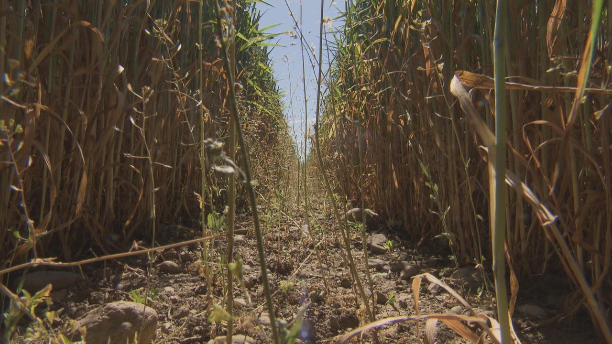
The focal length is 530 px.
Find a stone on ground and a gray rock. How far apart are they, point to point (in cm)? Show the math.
Stone on ground: at (233, 339), depth ≈ 53.8 cm
Gray rock: at (46, 279), depth ≈ 63.0 cm
Gap across the image ≈ 23.8 cm
Depth gap = 63.0 − 53.8 = 9.2 cm
Total distance = √(gap across the image² + depth gap²) = √(23.8² + 9.2²) = 25.5 cm
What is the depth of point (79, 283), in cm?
65.4
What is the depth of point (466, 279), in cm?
69.0
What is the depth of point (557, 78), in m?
0.571
